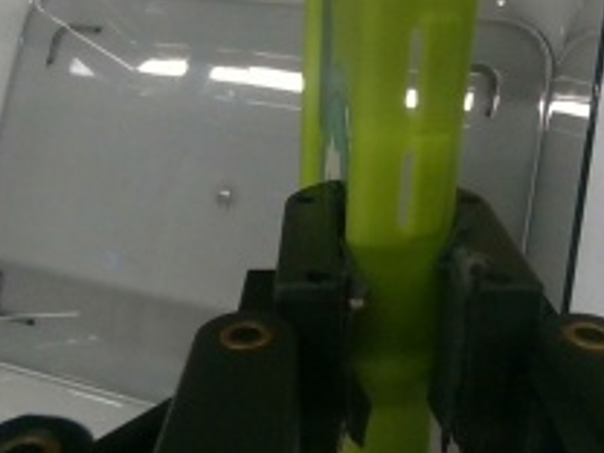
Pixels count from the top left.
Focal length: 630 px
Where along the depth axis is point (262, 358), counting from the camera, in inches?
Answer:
2.7 inches
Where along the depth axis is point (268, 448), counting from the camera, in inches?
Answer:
2.2 inches
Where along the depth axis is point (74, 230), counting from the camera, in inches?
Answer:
10.4 inches
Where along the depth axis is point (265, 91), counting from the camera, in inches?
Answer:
9.8 inches
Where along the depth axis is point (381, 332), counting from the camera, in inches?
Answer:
3.5 inches
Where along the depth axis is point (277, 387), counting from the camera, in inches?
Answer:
2.5 inches
